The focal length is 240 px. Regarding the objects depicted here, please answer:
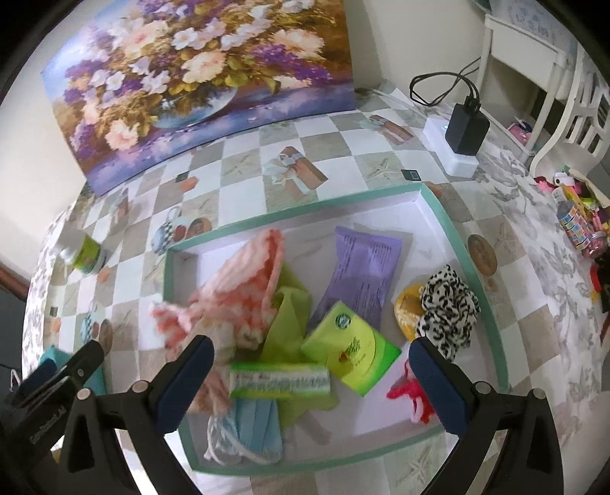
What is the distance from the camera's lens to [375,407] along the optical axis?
169 millimetres

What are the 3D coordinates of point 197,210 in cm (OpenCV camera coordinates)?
(-15.0, -7.8, 28.4)

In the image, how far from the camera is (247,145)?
0.33 meters

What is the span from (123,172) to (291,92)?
373 millimetres

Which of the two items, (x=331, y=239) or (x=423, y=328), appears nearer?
(x=423, y=328)

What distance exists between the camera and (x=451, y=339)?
15.2 cm

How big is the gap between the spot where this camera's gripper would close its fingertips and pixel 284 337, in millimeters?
57

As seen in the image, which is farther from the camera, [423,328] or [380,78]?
[380,78]

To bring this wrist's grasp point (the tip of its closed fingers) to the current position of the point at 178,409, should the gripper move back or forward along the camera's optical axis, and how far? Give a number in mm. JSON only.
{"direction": "back", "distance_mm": 62}

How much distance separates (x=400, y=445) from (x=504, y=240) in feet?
0.86

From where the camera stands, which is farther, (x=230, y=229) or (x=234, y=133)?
(x=234, y=133)

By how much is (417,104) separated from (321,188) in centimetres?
31.4

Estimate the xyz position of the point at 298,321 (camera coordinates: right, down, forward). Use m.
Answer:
(-0.008, 0.043, 0.186)

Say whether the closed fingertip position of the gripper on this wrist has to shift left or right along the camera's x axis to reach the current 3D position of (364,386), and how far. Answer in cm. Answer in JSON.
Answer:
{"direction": "right", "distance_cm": 4.1}

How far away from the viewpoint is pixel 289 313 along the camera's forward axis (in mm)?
179

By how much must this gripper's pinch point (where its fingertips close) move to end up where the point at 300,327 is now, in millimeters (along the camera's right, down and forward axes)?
(-8, 12, 58)

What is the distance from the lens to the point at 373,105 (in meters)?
0.35

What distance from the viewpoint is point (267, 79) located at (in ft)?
0.95

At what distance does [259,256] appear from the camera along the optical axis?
0.20 m

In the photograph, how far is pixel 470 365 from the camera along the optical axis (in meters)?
0.17

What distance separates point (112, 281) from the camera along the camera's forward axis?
0.847 feet

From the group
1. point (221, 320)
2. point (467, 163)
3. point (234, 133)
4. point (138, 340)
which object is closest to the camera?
point (221, 320)

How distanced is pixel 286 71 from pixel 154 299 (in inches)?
15.52

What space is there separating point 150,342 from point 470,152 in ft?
1.56

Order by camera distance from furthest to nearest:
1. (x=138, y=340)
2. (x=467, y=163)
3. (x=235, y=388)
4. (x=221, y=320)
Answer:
(x=467, y=163) > (x=138, y=340) > (x=221, y=320) > (x=235, y=388)

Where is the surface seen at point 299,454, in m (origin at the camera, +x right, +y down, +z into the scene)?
(-0.008, 0.163, 0.157)

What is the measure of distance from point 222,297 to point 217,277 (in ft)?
0.17
